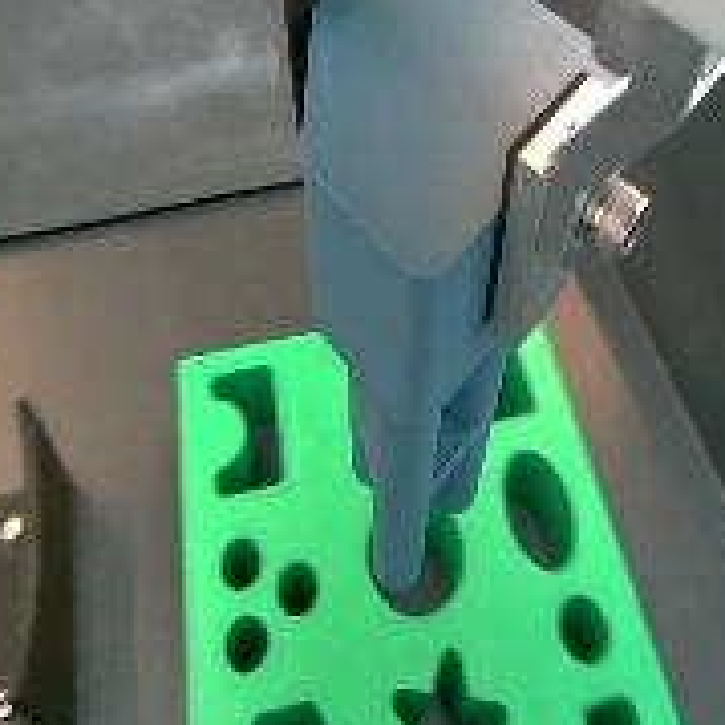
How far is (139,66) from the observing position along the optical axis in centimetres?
49.1

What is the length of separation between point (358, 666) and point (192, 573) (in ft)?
0.305

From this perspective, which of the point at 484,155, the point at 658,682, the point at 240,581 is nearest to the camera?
the point at 484,155

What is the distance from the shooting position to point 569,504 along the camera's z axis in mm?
360

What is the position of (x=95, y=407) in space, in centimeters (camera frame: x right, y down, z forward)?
(-18.0, 2.2, 43.3)

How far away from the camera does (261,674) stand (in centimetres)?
31.4

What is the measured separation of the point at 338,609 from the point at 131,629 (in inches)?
5.07

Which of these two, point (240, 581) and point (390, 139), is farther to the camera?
point (240, 581)

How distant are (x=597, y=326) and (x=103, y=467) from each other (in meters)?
0.357

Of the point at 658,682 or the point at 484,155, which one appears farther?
the point at 658,682

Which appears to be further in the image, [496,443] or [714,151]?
[714,151]

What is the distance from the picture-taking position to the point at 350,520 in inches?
13.72

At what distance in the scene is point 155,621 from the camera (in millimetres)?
373

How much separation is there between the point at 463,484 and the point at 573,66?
141 mm

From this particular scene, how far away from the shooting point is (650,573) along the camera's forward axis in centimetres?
39.1

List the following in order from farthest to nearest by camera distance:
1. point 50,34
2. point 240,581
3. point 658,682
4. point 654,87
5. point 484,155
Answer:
1. point 50,34
2. point 240,581
3. point 658,682
4. point 484,155
5. point 654,87

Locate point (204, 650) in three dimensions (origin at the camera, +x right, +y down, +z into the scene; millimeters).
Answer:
(-77, 106, 318)

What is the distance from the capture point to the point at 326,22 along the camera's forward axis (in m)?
0.138

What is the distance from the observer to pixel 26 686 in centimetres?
29.5

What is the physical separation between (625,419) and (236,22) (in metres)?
0.375

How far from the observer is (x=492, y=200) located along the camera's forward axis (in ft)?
0.375

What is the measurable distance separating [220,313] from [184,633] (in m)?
0.174

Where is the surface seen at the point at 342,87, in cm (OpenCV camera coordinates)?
(-0.4, -4.3, 12.8)
